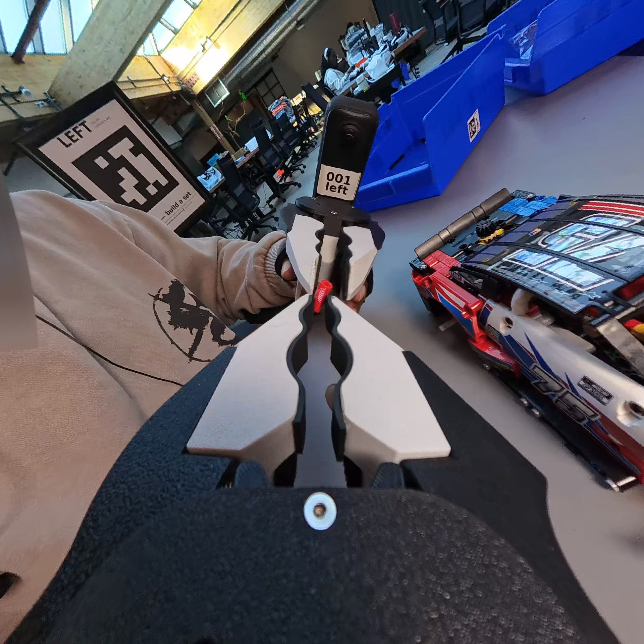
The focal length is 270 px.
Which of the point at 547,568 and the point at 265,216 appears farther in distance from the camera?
the point at 265,216

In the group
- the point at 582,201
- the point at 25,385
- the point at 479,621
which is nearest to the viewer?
the point at 479,621

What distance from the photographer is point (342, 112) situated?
0.217 meters

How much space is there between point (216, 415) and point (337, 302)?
0.234 ft

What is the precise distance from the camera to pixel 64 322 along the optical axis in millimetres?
241

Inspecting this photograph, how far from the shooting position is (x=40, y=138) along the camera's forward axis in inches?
21.33

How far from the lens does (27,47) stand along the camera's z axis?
147.12 inches

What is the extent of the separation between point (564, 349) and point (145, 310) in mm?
358

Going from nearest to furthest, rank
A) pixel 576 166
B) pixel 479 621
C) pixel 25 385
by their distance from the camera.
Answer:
pixel 479 621, pixel 25 385, pixel 576 166

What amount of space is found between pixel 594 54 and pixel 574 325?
50.3cm

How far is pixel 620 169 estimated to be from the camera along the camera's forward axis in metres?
0.241

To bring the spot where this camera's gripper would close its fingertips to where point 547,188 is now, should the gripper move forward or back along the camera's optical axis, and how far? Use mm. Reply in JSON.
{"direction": "forward", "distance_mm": 125}

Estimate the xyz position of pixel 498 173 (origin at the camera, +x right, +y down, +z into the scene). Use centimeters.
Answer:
(22.6, -18.9, 34.5)

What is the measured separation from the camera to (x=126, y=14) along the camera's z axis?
3.597 meters

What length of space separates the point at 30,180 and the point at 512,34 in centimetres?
587.8

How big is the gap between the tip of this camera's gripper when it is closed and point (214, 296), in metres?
0.329

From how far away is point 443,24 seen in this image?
3.950m

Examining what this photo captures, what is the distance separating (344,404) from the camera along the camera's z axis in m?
0.075

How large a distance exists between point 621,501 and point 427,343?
0.135 metres

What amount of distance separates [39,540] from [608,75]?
2.431ft

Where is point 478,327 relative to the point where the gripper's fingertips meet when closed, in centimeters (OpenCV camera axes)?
(10.1, 1.8, 2.2)

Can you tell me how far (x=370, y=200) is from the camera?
1.476ft

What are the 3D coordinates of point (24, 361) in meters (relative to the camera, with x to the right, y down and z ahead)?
(-0.219, 0.029, 0.199)

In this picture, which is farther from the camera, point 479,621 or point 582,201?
point 582,201

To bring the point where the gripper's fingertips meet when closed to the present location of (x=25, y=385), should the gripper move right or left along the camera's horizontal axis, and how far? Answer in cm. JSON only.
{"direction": "left", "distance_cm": 21.4}

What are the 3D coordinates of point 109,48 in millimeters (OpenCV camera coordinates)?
(-2981, -3839, 3797)

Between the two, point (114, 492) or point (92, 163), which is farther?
point (92, 163)
